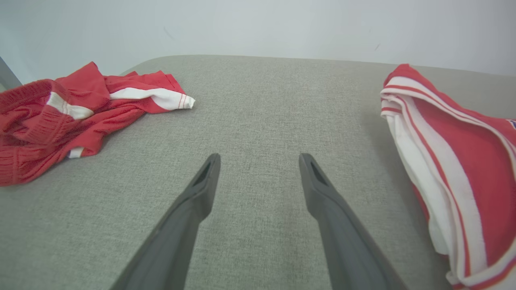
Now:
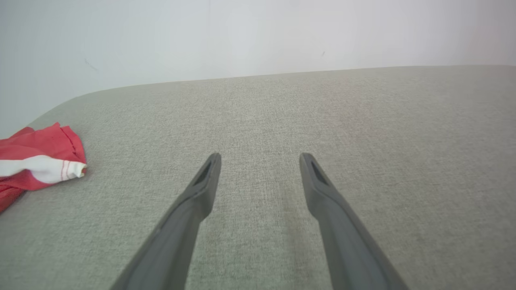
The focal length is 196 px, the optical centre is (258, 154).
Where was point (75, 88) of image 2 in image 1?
[150, 52]
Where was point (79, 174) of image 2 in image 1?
[192, 105]
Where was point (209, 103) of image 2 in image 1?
[279, 74]
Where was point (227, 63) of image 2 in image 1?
[285, 46]
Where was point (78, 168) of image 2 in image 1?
[192, 101]
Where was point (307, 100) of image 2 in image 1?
[365, 82]
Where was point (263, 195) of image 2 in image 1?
[329, 139]
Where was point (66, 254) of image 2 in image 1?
[187, 154]
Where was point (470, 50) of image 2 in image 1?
out of view
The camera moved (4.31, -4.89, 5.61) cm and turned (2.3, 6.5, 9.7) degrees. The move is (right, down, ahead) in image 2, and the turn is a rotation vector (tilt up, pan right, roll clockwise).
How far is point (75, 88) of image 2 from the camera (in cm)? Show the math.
Match in image 1: (150, 52)
Lens distortion: too large to triangulate
Depth by eye ≈ 48.6 cm
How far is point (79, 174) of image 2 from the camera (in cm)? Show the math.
Match in image 1: (192, 105)
Lens distortion: too large to triangulate
Depth by eye ≈ 16.2 cm
